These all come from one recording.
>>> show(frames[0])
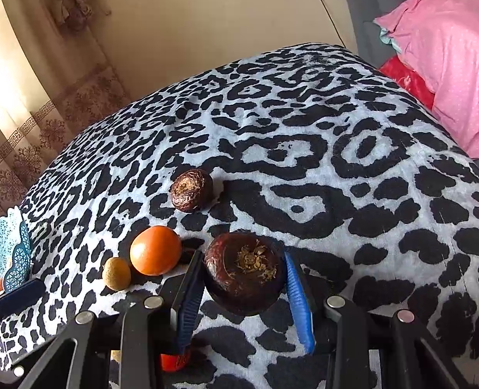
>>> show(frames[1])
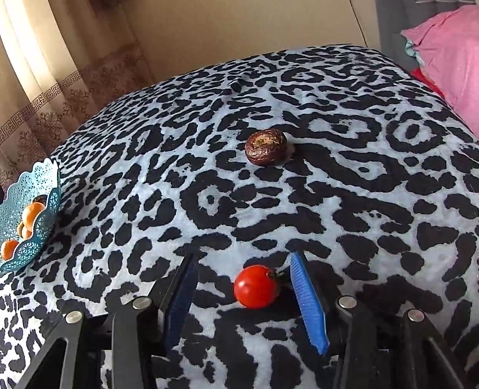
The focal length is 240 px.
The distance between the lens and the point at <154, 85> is 52.6 centimeters.
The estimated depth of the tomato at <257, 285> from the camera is 13.0 centimeters.
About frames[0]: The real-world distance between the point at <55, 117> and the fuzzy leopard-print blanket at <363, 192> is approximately 130.0 centimeters.
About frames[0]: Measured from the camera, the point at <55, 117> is 88.0 centimeters away.
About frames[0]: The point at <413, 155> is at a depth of 15.8 centimeters.
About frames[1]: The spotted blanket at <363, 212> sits 16.2 centimeters from the camera.
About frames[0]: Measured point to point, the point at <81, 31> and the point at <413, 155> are 184.3 centimeters apart.
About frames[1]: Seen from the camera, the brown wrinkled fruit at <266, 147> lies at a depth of 21.1 centimeters.
